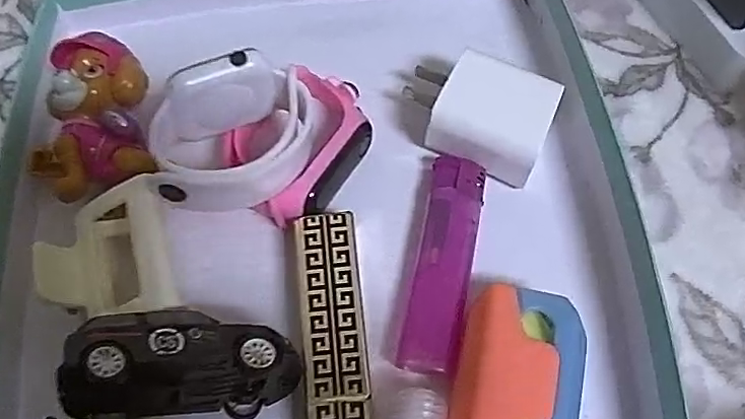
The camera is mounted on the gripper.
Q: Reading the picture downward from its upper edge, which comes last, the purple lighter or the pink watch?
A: The purple lighter.
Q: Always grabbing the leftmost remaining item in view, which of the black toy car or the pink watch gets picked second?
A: The pink watch.
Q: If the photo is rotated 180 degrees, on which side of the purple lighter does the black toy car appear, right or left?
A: Right.
